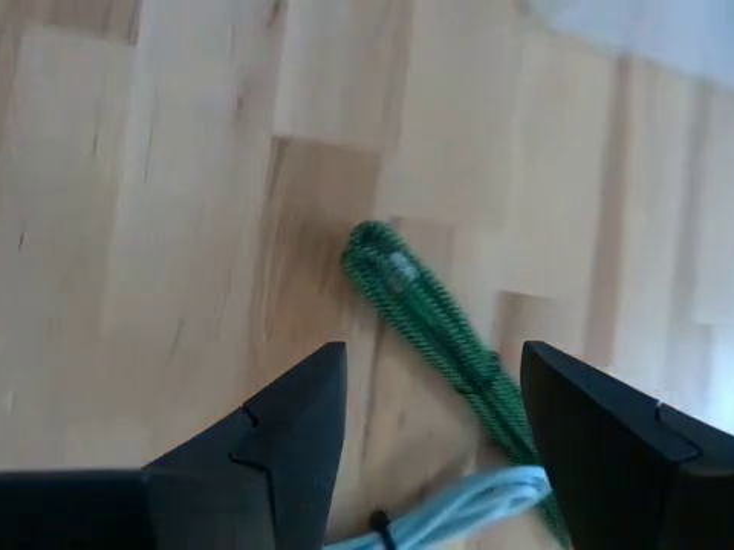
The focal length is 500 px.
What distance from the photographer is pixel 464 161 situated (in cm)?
18.1

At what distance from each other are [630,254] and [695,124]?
0.067 m

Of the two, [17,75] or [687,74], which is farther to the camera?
[687,74]

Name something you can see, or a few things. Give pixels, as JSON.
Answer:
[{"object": "green cable", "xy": [431, 329]}]

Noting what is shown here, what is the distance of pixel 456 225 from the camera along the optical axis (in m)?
0.181

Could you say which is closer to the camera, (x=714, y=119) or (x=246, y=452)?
(x=246, y=452)

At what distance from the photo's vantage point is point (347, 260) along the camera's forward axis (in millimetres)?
162

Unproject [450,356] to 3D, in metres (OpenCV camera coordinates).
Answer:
(0.029, 0.028, 0.167)

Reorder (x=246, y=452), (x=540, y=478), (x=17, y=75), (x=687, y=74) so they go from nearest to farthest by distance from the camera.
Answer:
(x=246, y=452), (x=17, y=75), (x=540, y=478), (x=687, y=74)

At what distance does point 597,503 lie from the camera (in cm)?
7.3

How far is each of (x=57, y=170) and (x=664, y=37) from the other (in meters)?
0.233

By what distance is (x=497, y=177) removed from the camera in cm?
18.5

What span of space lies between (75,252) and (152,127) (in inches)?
1.73

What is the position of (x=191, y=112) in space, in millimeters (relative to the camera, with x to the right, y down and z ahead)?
(-54, -51, 158)

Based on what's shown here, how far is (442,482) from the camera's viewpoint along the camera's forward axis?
181mm

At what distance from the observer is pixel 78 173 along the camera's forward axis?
150 mm

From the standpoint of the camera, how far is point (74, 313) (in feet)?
0.495

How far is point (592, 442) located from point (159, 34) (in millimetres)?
162
